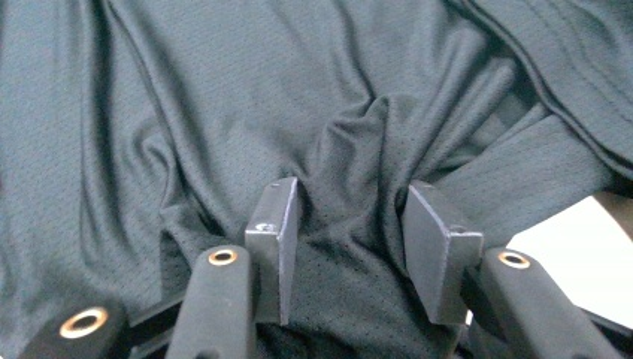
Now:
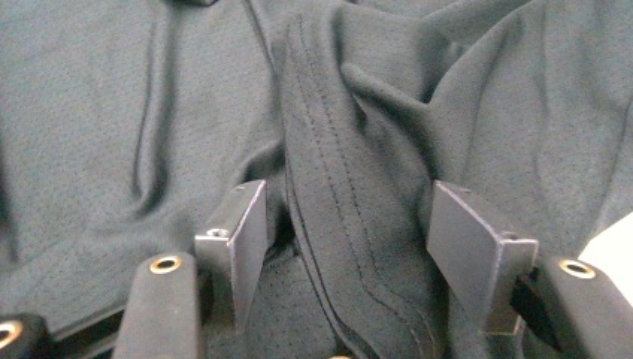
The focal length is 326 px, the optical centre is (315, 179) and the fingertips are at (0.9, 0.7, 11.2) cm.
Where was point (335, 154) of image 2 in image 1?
[218, 125]
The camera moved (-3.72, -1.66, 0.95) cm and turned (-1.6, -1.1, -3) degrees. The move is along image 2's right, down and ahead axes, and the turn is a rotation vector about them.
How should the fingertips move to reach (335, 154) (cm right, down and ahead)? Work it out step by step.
Match in image 1: (218, 125)
Lens distortion: small
With the camera's turn undone = (218, 125) rotated by (1.6, 1.1, 3) degrees = (227, 111)
Disparity in x = 227 - 335 = -108 px
Pixels from centre = 227 - 315 = -88 px
Depth = (focal length · move right - pixels from centre · move ahead) / disparity = (326 · (-3.72) - (-88) · 0.95) / (-108) = (-1212.72 - (-83.6)) / (-108) = -1129.12 / (-108) = 10.5 cm
Right of the camera = (x - centre x) · depth / focal length = (335 - 315) · 10.5 / 326 = 0.6 cm
Down from the camera = (y - centre y) · depth / focal length = (154 - 179) · 10.5 / 326 = -0.8 cm
Offset = (right, down, depth) - fingertips = (0.6, -0.8, 10.5) - (0.9, 0.7, 11.2) = (-0.3, -1.5, -0.7) cm
Would closing now pinch that exact spot? maybe
